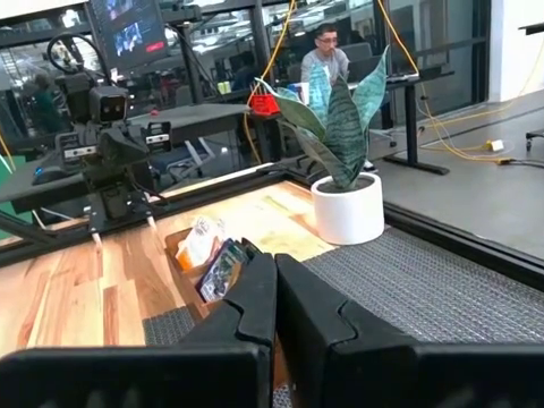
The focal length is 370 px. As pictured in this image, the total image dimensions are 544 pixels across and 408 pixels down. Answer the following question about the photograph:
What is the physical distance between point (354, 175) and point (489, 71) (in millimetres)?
5450

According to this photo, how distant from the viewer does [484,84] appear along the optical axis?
505.8cm

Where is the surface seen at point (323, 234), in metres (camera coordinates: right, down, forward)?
(0.071, 0.042, 0.531)

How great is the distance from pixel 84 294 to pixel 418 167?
11.006ft

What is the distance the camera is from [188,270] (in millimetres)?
404

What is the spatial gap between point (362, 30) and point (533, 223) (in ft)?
9.456

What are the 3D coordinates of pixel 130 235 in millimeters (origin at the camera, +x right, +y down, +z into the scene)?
(-265, 58, 671)

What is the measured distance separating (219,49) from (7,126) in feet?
7.120

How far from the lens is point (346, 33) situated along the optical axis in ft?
13.529

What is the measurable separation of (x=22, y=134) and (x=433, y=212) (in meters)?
3.609

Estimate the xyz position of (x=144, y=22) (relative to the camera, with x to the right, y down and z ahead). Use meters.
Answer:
(-0.383, -0.546, 1.074)

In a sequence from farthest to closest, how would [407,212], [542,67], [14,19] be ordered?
[542,67] > [14,19] > [407,212]

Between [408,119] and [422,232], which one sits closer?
[422,232]

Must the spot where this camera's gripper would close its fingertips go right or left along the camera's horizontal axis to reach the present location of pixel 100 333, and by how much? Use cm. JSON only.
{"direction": "left", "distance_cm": 19.6}

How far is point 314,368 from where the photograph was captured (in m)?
0.068

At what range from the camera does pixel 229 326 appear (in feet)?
0.207

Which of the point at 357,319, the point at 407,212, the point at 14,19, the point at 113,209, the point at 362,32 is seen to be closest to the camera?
the point at 357,319

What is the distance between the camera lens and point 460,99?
507.8 centimetres

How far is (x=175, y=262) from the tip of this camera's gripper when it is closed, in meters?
0.361

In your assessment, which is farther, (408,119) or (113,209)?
(408,119)

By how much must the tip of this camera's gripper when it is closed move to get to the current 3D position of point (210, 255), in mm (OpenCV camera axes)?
(-74, 41, 316)

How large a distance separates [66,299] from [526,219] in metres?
2.509

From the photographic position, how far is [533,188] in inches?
103.33

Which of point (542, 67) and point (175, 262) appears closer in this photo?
point (175, 262)

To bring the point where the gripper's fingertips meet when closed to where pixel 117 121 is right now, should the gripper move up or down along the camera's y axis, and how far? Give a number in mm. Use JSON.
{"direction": "up", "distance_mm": 149}

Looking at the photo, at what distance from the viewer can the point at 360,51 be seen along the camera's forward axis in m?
3.484

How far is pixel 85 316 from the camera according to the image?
43.6 centimetres
